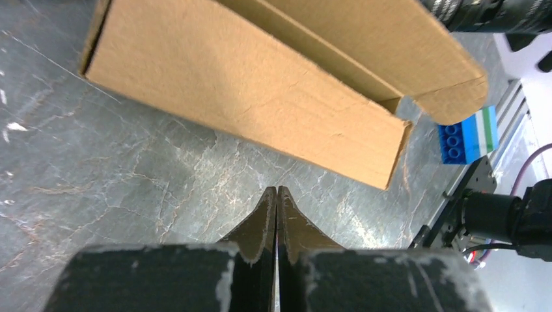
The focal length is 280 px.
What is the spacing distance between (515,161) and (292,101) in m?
0.561

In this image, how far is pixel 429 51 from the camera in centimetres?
14.8

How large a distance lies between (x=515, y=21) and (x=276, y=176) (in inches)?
7.70

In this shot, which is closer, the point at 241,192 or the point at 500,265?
the point at 241,192

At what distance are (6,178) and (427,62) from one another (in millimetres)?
244

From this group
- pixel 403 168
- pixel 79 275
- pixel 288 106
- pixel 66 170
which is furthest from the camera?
pixel 403 168

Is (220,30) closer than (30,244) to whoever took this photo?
Yes

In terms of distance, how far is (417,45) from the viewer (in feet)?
0.484

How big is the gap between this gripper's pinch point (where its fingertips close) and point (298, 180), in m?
0.113

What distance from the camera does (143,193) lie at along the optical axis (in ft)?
0.631

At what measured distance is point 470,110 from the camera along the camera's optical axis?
0.597 ft

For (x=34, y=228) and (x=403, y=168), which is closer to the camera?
(x=34, y=228)

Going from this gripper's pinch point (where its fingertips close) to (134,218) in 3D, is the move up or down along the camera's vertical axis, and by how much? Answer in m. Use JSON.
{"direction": "down", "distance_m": 0.023}

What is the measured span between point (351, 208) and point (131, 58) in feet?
0.816

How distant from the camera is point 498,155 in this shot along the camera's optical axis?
1.560 feet

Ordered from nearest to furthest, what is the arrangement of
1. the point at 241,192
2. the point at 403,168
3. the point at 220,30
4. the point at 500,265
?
the point at 220,30, the point at 241,192, the point at 403,168, the point at 500,265

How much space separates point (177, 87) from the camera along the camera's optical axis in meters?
0.119

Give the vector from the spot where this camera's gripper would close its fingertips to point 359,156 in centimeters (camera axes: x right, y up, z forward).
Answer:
(5.2, 1.9, 2.8)

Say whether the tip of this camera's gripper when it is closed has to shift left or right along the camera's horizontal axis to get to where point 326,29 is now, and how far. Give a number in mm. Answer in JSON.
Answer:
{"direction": "right", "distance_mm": 27}

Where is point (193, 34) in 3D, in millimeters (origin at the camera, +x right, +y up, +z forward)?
(-37, 51, 118)

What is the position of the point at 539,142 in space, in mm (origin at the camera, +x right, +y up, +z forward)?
(536, 31, 578)

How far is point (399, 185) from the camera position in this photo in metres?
0.339

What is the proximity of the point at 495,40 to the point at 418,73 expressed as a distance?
0.442 meters

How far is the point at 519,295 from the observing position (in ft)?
1.732

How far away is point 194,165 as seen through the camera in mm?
210

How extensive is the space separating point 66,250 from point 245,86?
0.150m

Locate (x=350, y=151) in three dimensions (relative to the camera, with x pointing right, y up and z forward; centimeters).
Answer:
(4.3, 0.4, 17.3)
